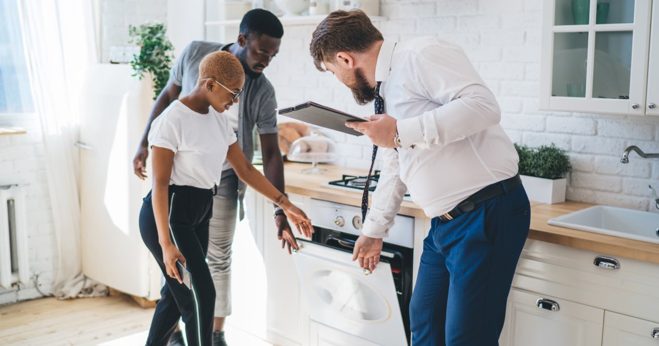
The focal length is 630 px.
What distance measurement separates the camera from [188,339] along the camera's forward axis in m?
2.33

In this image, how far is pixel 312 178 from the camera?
298 cm

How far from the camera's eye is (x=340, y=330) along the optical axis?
8.73 ft

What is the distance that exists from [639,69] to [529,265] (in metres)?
0.75

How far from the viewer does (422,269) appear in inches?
78.5

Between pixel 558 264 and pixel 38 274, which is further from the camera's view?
pixel 38 274

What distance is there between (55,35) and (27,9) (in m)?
0.19

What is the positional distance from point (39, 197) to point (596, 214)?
3056 millimetres

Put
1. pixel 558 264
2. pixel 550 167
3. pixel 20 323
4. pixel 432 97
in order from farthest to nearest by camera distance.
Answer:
pixel 20 323
pixel 550 167
pixel 558 264
pixel 432 97

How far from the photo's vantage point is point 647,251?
6.05 feet

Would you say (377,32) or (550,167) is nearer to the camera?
(377,32)

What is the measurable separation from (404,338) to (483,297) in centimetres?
71

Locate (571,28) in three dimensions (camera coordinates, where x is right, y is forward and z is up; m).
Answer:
(0.87, 2.25, 0.52)

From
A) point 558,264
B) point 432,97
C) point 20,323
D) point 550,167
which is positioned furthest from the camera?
point 20,323

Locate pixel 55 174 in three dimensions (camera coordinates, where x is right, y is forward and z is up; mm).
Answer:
(-1615, 3697, -8)

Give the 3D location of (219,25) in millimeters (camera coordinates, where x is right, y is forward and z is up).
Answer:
(-675, 3849, 903)

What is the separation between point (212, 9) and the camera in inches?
151

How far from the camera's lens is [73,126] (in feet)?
12.4

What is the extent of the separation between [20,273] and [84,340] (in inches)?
26.1

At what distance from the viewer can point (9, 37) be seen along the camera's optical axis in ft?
11.6

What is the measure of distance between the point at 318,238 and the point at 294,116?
99 cm

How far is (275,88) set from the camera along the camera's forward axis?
3739mm

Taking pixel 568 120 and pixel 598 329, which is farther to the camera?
pixel 568 120
